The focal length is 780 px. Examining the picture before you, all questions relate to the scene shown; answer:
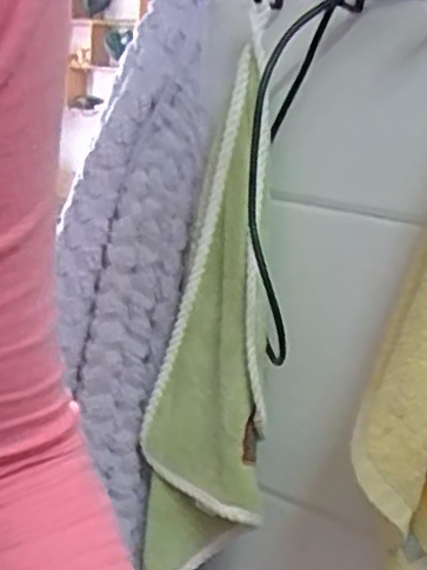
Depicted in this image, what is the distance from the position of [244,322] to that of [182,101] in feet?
0.73

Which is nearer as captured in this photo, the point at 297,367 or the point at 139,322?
the point at 139,322

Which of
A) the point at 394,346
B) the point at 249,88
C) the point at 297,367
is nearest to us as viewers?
the point at 394,346

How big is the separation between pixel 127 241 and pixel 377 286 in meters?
0.25

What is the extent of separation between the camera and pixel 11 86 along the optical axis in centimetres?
27.8

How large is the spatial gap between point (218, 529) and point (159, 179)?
342 millimetres

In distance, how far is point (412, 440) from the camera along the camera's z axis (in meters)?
0.55

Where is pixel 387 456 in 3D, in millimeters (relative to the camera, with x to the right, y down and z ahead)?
(126, 124, 547)

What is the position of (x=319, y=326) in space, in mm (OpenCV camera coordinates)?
(117, 46, 855)

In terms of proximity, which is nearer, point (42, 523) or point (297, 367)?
point (42, 523)

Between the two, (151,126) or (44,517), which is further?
(151,126)

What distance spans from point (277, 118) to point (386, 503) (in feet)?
1.21

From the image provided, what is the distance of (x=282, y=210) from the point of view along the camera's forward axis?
2.827 ft

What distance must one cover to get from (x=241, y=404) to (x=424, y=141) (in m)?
0.28

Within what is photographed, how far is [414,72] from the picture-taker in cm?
69.7

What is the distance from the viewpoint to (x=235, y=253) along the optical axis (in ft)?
2.38

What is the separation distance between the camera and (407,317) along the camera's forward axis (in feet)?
1.90

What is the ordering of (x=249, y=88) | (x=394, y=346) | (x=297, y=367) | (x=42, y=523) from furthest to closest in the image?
(x=297, y=367) → (x=249, y=88) → (x=394, y=346) → (x=42, y=523)

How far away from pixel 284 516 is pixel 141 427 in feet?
0.61

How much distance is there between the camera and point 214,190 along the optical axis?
73.6 centimetres

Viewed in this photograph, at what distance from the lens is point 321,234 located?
825 millimetres

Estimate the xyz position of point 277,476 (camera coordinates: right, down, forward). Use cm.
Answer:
(7.7, 23.3, 92.4)

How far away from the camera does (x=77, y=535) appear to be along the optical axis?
0.35 metres
